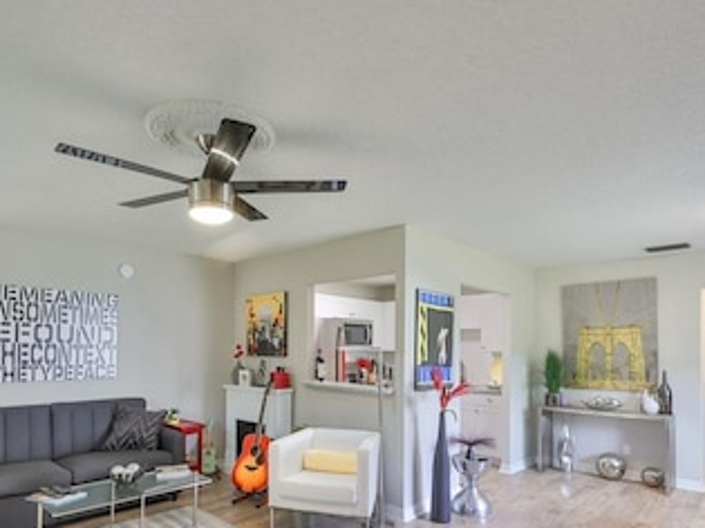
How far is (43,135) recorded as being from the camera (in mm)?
2423

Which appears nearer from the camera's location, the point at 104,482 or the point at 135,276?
the point at 104,482

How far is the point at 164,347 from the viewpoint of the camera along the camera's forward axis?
4944 mm

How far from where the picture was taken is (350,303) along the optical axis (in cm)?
564

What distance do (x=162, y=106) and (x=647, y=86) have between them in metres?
1.95

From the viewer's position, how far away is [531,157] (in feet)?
9.08

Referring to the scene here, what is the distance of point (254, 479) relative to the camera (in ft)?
12.7

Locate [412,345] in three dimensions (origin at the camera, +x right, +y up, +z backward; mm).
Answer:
(480, -729, -4000)

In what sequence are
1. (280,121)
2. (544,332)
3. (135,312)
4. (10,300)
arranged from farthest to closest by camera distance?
(544,332), (135,312), (10,300), (280,121)

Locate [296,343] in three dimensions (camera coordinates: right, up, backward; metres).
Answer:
(-0.60, -0.87, -4.84)

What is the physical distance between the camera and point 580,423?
18.2 feet

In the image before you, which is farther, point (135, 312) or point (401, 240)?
point (135, 312)

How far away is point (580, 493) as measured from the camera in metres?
4.56

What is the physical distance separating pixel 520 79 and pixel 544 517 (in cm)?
346

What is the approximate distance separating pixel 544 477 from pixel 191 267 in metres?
4.54

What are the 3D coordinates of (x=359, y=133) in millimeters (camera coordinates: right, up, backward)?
(13, 587, -2448)

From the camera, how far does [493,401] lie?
549 centimetres

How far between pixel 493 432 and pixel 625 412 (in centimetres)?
136

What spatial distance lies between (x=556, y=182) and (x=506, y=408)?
3126mm

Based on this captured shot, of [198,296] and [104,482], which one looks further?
[198,296]

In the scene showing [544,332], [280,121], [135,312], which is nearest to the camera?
[280,121]

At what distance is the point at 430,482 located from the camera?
3.99 m

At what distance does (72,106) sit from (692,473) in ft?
19.8
